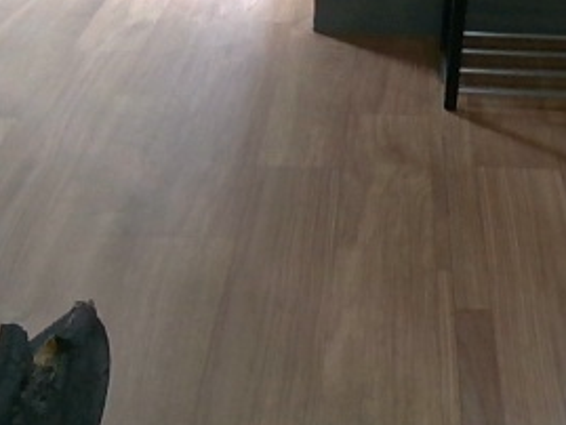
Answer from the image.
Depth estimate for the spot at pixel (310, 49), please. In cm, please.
120.7 cm
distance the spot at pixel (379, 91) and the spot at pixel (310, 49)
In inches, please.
6.2 in
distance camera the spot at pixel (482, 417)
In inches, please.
26.7 in
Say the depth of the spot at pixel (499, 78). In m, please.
1.111 m
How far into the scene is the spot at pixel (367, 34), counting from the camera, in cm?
125.0 cm
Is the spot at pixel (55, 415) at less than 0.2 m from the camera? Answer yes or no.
yes
